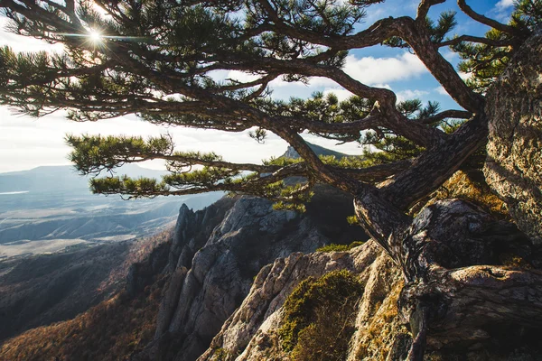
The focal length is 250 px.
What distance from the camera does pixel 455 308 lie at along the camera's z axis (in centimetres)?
211

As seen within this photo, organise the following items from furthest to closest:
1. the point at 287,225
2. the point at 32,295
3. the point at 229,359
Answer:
the point at 32,295 > the point at 287,225 > the point at 229,359

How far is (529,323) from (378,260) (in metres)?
2.86

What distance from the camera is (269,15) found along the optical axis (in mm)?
4398

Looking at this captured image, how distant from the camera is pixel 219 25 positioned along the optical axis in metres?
3.71

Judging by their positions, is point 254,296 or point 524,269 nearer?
point 524,269

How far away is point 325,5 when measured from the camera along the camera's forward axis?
434cm

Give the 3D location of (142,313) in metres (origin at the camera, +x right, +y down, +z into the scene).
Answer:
(-14.77, 15.29, 29.23)

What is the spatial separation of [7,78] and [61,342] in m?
40.3

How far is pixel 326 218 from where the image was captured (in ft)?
83.2

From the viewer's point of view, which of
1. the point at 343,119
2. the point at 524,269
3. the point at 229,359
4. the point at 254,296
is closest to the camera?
the point at 524,269

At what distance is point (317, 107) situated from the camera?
6242mm

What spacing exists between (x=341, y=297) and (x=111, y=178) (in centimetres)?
526

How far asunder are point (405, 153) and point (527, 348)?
5342 millimetres

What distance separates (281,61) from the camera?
4.38 meters

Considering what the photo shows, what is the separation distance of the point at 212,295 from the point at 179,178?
17270 millimetres

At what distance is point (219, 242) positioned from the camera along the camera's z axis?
25.7 meters

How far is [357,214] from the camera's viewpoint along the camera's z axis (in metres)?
3.82

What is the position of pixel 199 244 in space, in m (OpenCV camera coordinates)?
(-10.48, 9.29, 37.19)

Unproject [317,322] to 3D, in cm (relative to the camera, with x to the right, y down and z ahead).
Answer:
(84, 256, 459)

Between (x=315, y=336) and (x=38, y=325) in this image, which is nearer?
(x=315, y=336)

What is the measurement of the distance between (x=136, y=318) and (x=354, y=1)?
3495cm

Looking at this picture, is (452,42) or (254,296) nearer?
(452,42)
